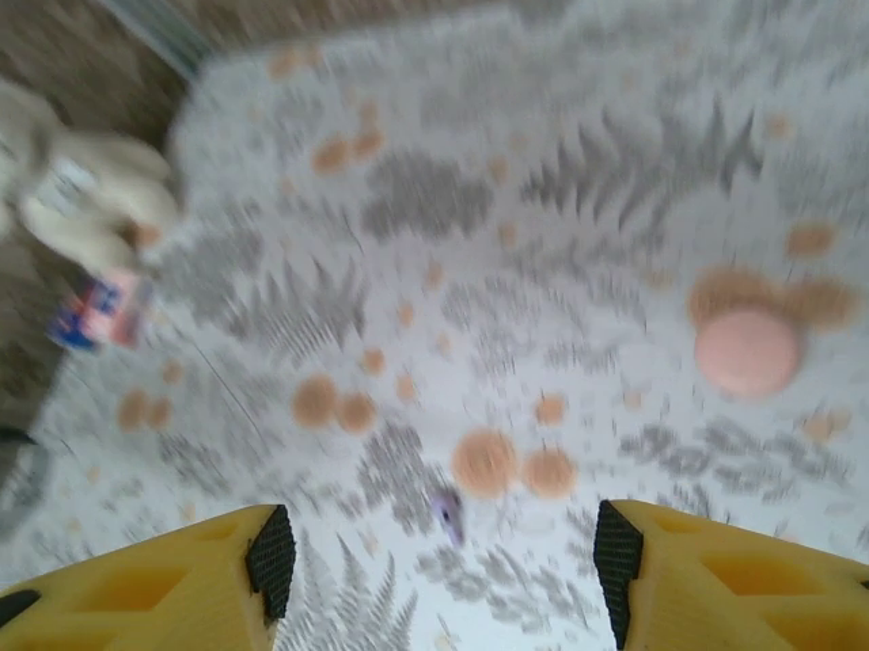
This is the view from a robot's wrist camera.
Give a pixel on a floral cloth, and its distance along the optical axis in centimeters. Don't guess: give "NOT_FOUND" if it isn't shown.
611,204, 36 centimetres
